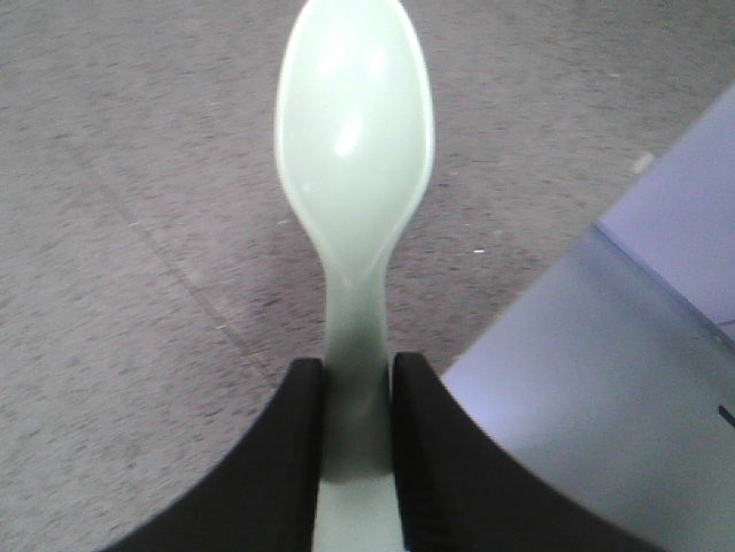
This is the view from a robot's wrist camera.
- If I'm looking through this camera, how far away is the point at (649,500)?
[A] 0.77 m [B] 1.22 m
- B
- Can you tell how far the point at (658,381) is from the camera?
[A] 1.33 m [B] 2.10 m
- A
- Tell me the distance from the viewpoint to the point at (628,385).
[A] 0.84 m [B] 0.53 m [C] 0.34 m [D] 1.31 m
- D
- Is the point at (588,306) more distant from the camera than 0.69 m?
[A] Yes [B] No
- A
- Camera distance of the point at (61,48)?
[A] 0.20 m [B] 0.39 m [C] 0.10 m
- B
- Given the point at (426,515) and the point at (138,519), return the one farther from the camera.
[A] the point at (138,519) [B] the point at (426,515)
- A
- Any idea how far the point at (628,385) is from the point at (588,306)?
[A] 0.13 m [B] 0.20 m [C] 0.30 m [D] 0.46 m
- B
